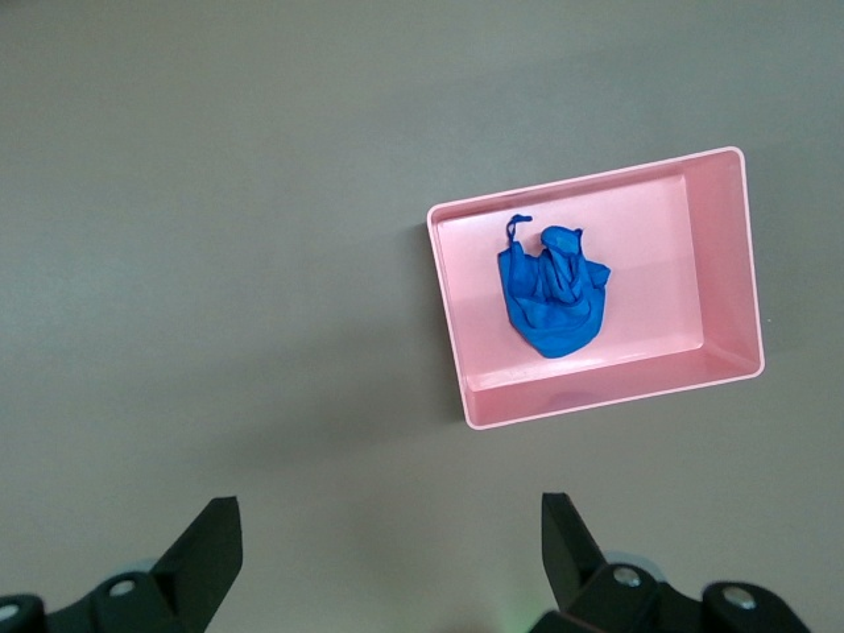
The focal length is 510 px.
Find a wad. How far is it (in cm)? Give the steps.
Pixel: (554, 297)
Opposite edges: (536, 348), (565, 229)
Size in the image = sqrt((565 - 536)^2 + (348 - 229)^2) = 122 px
True size: about 14.5 cm
Depth = focal length * true size / size in the image = 510 * 14.5 / 122 = 60.6 cm
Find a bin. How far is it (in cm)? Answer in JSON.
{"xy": [718, 265], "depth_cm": 57.0}
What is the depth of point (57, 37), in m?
0.582
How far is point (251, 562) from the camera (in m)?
0.680
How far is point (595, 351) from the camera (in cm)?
63.1
